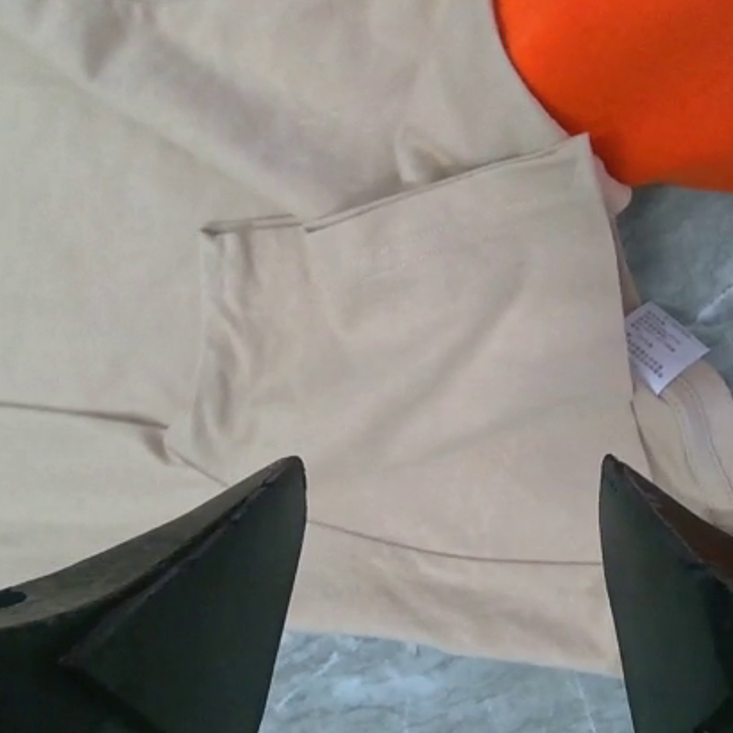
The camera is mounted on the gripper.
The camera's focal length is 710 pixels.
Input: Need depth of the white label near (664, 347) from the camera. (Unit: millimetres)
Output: 265 millimetres
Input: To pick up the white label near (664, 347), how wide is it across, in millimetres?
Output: 24 millimetres
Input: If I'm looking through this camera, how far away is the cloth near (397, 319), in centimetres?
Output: 28.7 centimetres
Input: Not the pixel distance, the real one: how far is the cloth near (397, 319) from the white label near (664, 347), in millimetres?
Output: 106 millimetres
